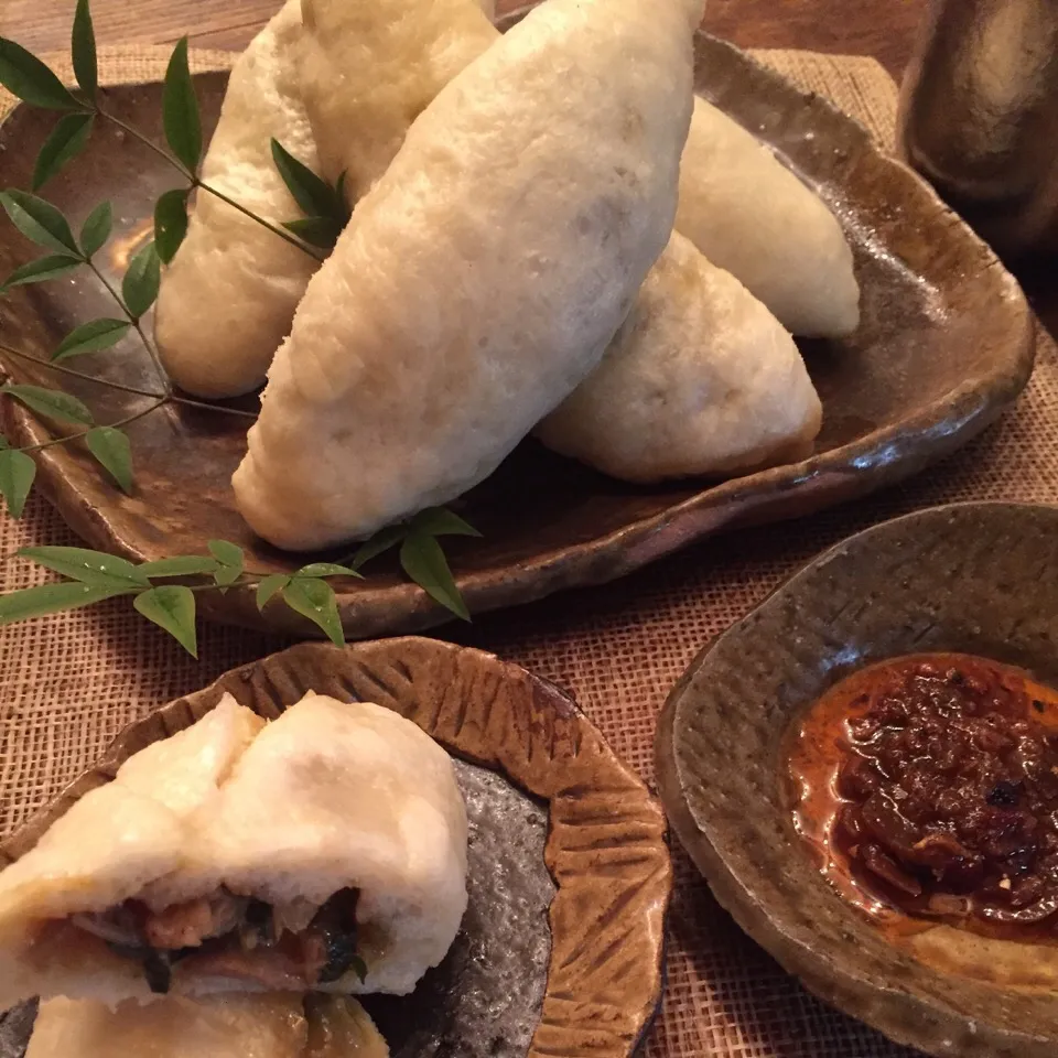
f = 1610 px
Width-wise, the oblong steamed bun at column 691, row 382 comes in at 6cm.
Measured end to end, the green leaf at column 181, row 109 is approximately 3cm.
